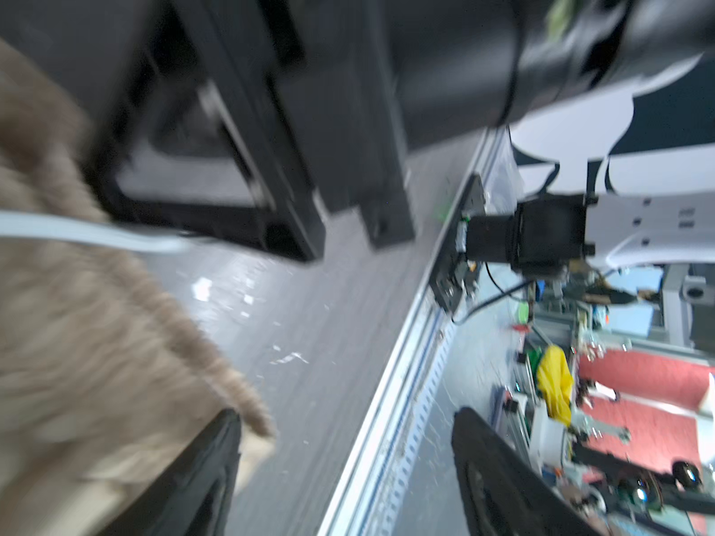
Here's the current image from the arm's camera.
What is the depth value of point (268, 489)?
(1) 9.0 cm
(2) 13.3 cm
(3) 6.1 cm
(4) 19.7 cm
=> 4
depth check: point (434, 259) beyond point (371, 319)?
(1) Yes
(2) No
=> 1
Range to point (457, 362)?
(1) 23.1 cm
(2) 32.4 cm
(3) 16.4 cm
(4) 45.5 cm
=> 4
